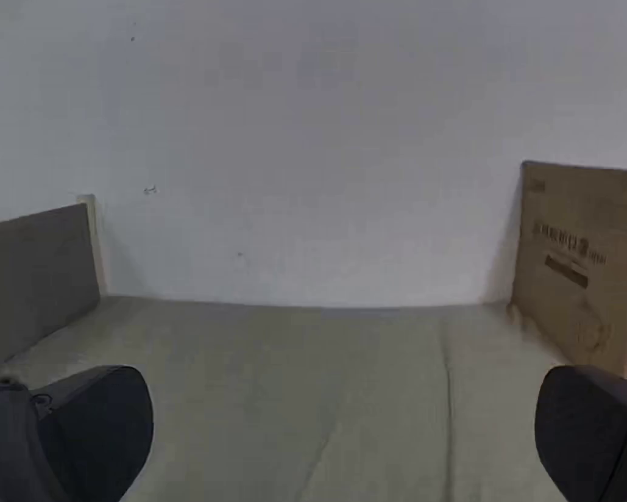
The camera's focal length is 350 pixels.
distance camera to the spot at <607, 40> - 80.5 cm
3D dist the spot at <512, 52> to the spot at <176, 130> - 115.2 cm
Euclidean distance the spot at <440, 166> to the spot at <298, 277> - 57.8 cm
